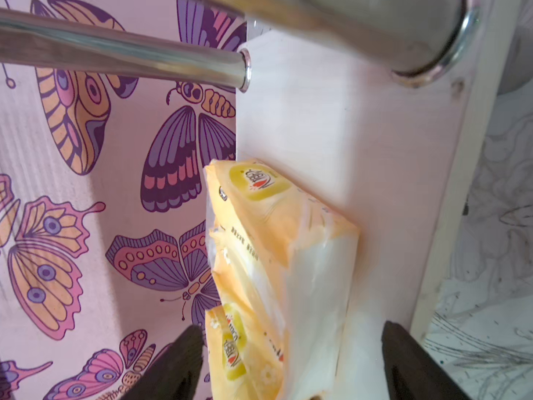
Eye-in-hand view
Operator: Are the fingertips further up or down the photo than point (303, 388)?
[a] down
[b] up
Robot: b
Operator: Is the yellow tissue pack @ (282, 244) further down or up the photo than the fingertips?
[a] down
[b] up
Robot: b
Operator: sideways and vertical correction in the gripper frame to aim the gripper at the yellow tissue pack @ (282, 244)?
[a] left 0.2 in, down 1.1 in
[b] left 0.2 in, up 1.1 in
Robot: b
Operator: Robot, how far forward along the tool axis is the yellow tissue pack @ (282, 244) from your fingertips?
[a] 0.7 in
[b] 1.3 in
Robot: a
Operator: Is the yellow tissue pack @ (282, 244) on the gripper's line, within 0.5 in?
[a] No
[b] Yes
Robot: a
